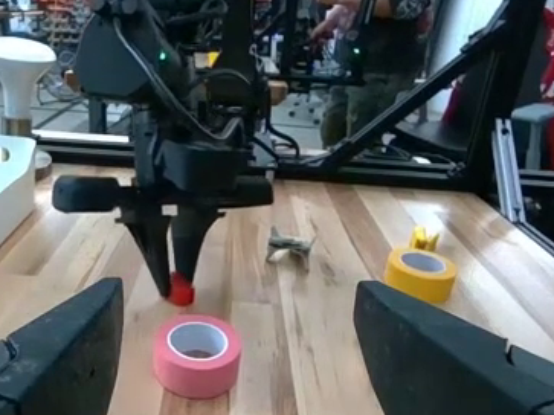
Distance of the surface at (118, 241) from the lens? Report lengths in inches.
20.0 inches.
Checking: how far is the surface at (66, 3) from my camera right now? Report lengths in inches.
160.3 inches.
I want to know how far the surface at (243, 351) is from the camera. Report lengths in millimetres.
368 millimetres.
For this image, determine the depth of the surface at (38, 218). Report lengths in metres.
0.534 metres.
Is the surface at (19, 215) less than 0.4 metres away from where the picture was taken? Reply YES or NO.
NO.
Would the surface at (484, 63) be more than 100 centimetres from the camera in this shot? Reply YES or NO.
NO.
